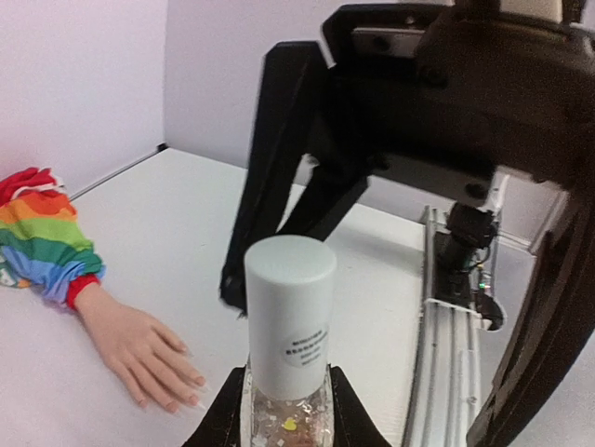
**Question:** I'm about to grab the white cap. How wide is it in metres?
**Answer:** 0.017

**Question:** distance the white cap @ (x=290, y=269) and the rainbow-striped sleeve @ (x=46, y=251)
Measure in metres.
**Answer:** 0.450

